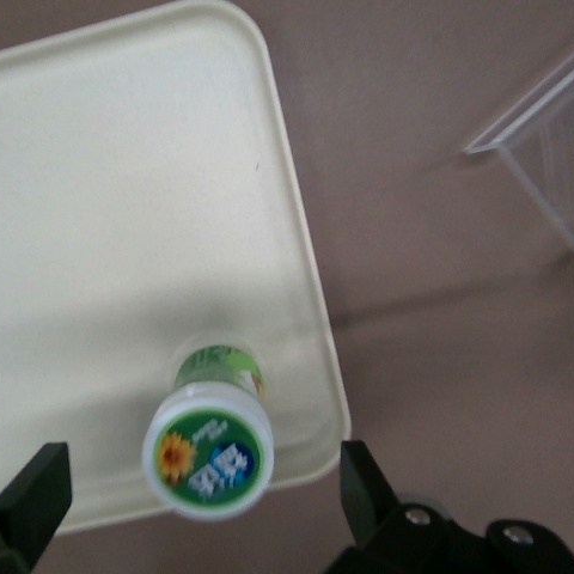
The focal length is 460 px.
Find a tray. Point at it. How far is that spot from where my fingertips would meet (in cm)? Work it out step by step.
Where the fingertips would meet: pixel (209, 446), depth: about 15.5 cm
Tray: pixel (30, 214), depth: about 26.3 cm
Ahead = object depth - fingertip depth = 26.3 - 15.5 = 10.8 cm
Right of the fingertips: about -11.0 cm
Down from the fingertips: about -9.5 cm
Distance = sqrt(ahead^2 + right^2 + down^2) = sqrt(10.8^2 + (-11.0)^2 + (-9.5)^2) = 18.1 cm
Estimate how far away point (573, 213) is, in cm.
26.1
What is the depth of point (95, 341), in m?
0.274
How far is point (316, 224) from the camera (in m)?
0.265
